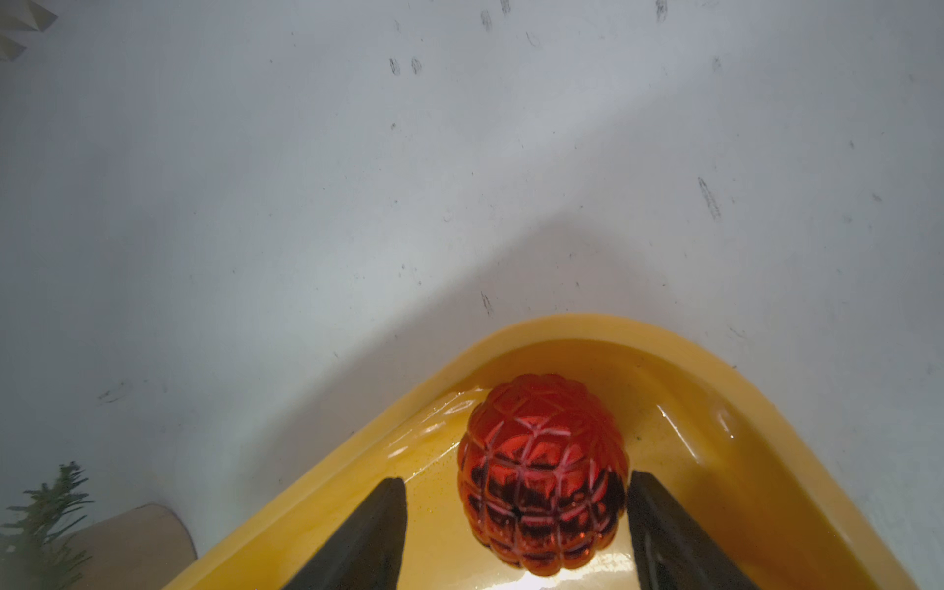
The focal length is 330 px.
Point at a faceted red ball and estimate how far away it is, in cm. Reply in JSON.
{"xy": [542, 456], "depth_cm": 8.9}
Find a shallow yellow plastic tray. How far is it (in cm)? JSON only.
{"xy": [703, 428], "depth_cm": 12.4}
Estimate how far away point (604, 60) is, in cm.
14.4
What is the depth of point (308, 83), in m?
0.187
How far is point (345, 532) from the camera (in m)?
0.071
